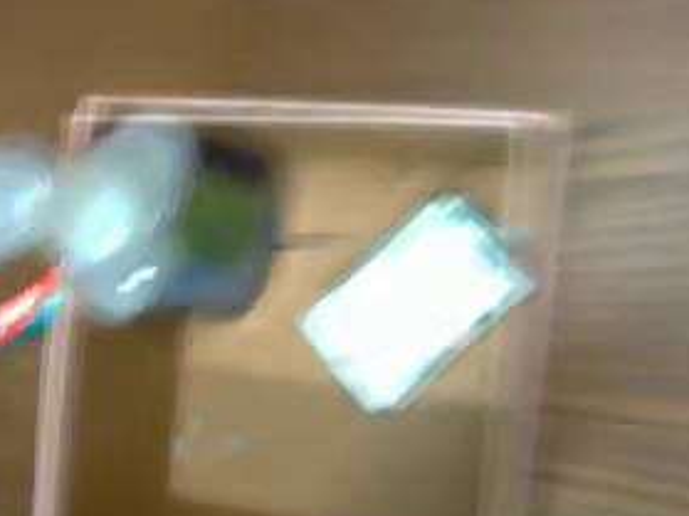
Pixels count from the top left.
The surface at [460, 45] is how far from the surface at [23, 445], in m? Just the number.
0.320
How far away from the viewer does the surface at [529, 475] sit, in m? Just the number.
0.358
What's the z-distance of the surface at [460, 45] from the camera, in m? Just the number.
0.382
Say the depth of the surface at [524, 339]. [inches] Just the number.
14.3
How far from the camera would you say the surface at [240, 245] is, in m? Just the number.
0.377
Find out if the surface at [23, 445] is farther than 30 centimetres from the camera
Yes.
